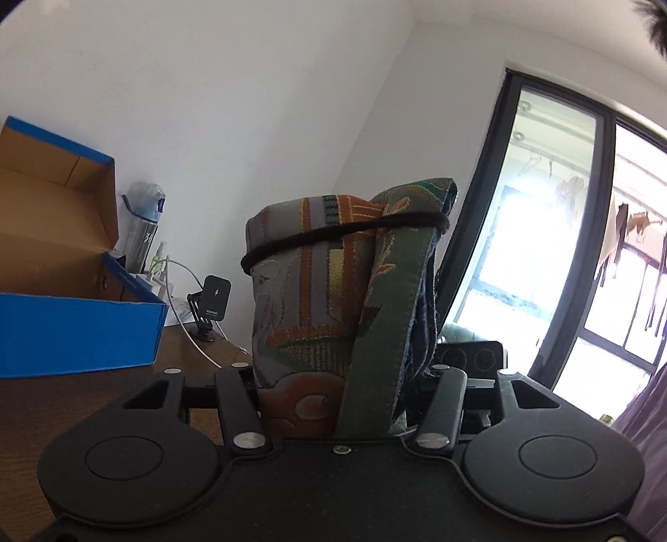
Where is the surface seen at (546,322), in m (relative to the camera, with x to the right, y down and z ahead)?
(1.073, 0.249, 1.350)

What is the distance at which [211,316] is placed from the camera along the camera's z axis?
1.765 feet

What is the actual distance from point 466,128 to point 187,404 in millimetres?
1616

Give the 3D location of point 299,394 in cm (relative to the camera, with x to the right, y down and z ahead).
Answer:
(-1.2, 3.4, 8.5)

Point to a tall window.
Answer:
(563, 234)

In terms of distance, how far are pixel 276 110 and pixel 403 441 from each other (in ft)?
3.362

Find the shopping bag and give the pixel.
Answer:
(316, 299)

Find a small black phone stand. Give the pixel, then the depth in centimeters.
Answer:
[209, 303], 53.4 centimeters

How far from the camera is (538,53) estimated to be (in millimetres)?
1224

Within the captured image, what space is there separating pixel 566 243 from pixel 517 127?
0.724 meters

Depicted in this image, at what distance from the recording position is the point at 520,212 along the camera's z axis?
1.461m

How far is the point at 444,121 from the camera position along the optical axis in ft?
4.449

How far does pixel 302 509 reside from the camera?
0.043m

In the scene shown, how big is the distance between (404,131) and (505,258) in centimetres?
82.7

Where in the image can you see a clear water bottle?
[144,226]

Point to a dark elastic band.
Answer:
[345,228]

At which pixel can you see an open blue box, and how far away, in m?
(80,334), 0.229 m

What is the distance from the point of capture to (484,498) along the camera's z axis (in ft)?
0.139

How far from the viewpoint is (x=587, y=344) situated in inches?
60.44

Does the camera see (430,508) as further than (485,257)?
No

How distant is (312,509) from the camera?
43mm

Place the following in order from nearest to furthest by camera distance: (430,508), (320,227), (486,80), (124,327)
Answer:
(430,508) → (320,227) → (124,327) → (486,80)

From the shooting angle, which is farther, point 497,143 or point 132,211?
point 497,143
